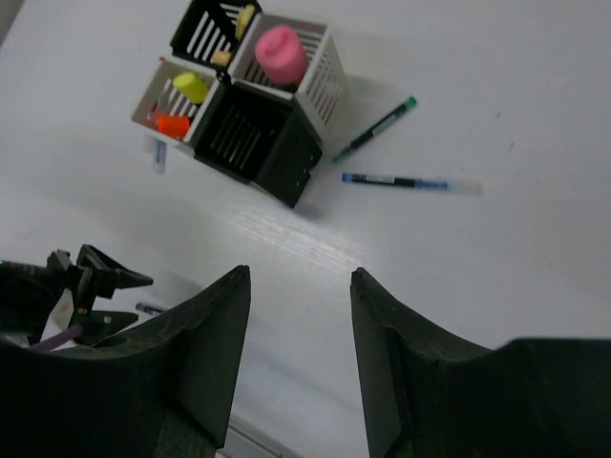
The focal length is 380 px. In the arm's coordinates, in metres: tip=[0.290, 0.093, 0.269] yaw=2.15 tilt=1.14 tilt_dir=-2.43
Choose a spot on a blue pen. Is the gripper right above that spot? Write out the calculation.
Blue pen: at (401, 180)
Going straight down, the gripper lands at: (379, 303)
Error right in the picture ~ 0.029 m
Error up in the picture ~ 0.126 m
Picture right, in the arm's axes = (cos(yaw), sin(yaw)) = (cos(2.15), sin(2.15)) = (-0.547, 0.837)
Picture up, in the arm's axes = (-sin(yaw), cos(yaw)) = (-0.837, -0.547)
Move = error right * picture right + error up * picture up = 0.029 * (-0.547, 0.837) + 0.126 * (-0.837, -0.547) = (-0.121, -0.045) m
New position = tip + move = (0.290, 0.093) + (-0.121, -0.045) = (0.169, 0.048) m
Distance to move = sqrt((-0.121)**2 + (-0.045)**2) = 0.129 m
Lined up (within 0.02 m)? 0.129 >= 0.02, so no
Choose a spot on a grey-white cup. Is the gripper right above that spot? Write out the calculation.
Grey-white cup: at (148, 95)
Going straight down, the gripper lands at: (379, 303)
Error right in the picture ~ -0.222 m
Error up in the picture ~ 0.212 m
Picture right, in the arm's axes = (cos(yaw), sin(yaw)) = (cos(2.15), sin(2.15)) = (-0.547, 0.837)
Picture up, in the arm's axes = (-sin(yaw), cos(yaw)) = (-0.837, -0.547)
Move = error right * picture right + error up * picture up = -0.222 * (-0.547, 0.837) + 0.212 * (-0.837, -0.547) = (-0.056, -0.302) m
New position = tip + move = (0.290, 0.093) + (-0.056, -0.302) = (0.234, -0.209) m
Distance to move = sqrt((-0.056)**2 + (-0.302)**2) = 0.307 m
Lined up (within 0.02 m)? 0.307 >= 0.02, so no
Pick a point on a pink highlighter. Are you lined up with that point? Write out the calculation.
Pink highlighter: at (279, 54)
Going straight down, the gripper lands at: (379, 303)
Error right in the picture ~ -0.063 m
Error up in the picture ~ 0.207 m
Picture right, in the arm's axes = (cos(yaw), sin(yaw)) = (cos(2.15), sin(2.15)) = (-0.547, 0.837)
Picture up, in the arm's axes = (-sin(yaw), cos(yaw)) = (-0.837, -0.547)
Move = error right * picture right + error up * picture up = -0.063 * (-0.547, 0.837) + 0.207 * (-0.837, -0.547) = (-0.139, -0.166) m
New position = tip + move = (0.290, 0.093) + (-0.139, -0.166) = (0.151, -0.073) m
Distance to move = sqrt((-0.139)**2 + (-0.166)**2) = 0.217 m
Lined up (within 0.02 m)? 0.217 >= 0.02, so no
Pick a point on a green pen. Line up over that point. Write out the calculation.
Green pen: at (374, 129)
Going straight down, the gripper lands at: (379, 303)
Error right in the picture ~ 0.003 m
Error up in the picture ~ 0.189 m
Picture right, in the arm's axes = (cos(yaw), sin(yaw)) = (cos(2.15), sin(2.15)) = (-0.547, 0.837)
Picture up, in the arm's axes = (-sin(yaw), cos(yaw)) = (-0.837, -0.547)
Move = error right * picture right + error up * picture up = 0.003 * (-0.547, 0.837) + 0.189 * (-0.837, -0.547) = (-0.160, -0.101) m
New position = tip + move = (0.290, 0.093) + (-0.160, -0.101) = (0.130, -0.008) m
Distance to move = sqrt((-0.160)**2 + (-0.101)**2) = 0.189 m
Lined up before moving (within 0.02 m)? 0.189 >= 0.02, so no
